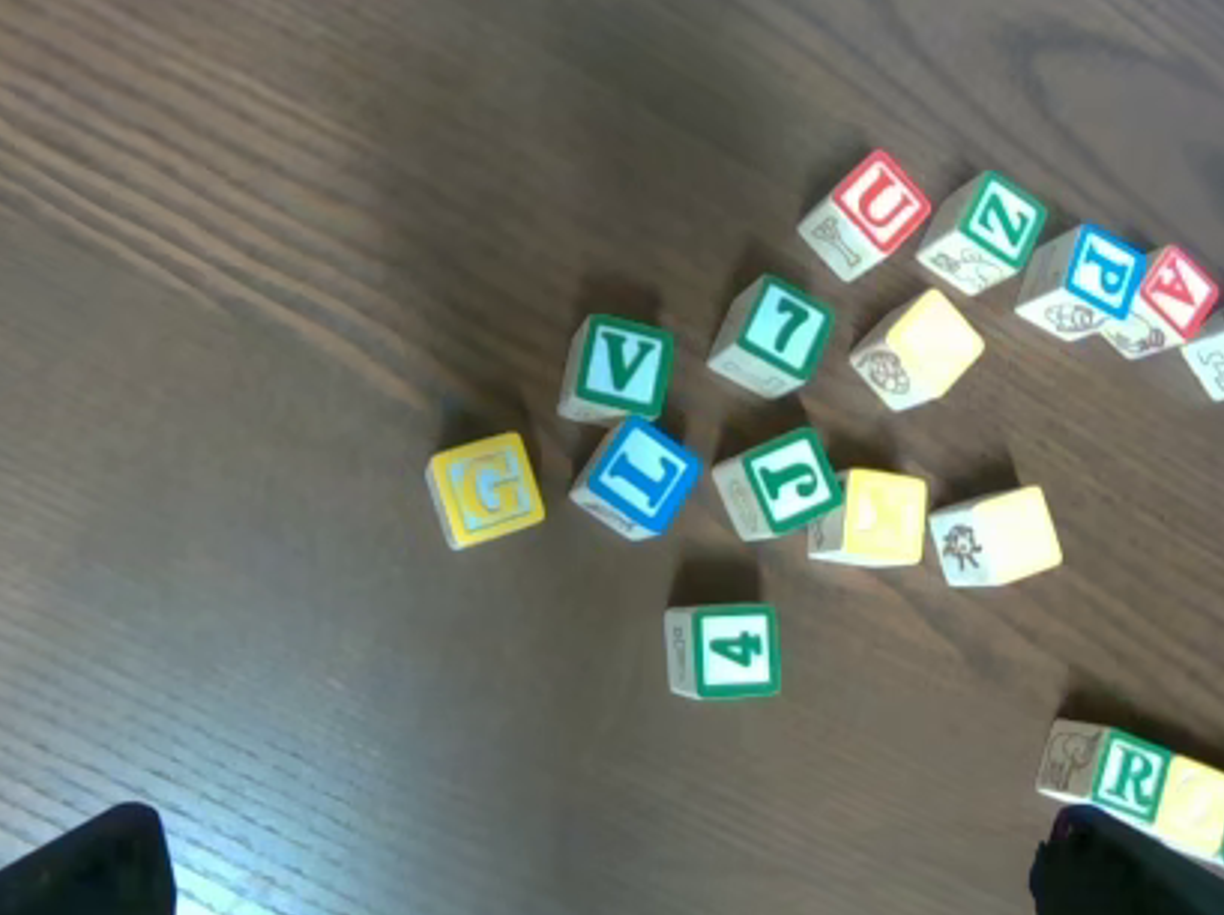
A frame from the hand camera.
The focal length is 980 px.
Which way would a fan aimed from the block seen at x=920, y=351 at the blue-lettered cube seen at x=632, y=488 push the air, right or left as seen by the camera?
left
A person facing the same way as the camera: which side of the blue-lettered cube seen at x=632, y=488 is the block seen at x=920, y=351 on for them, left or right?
right
